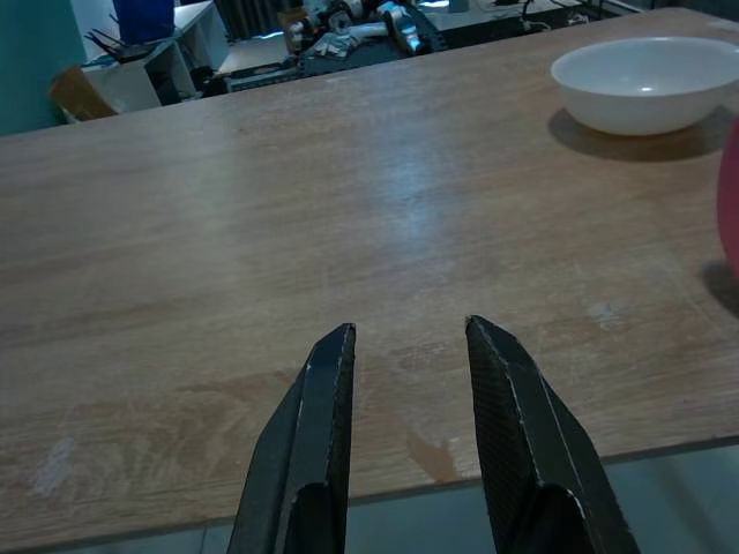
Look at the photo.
How long would a straight line from pixel column 245, row 95 to pixel column 341, row 50 be (centimetres)? Digits only. Answer: 94.9
Could you work out the distance between pixel column 517, row 209 and pixel column 542, row 503 (centimetres)? Digits only. Answer: 28.4
Pixel column 245, row 95 — depth (centimetres)? Digits only. Answer: 64.9
Pixel column 341, row 50 is how far from the camera (centimetres)? Digits only. Answer: 147.5
Which is at less depth: pixel column 439, row 368 or pixel column 478, row 368? Answer: pixel column 478, row 368
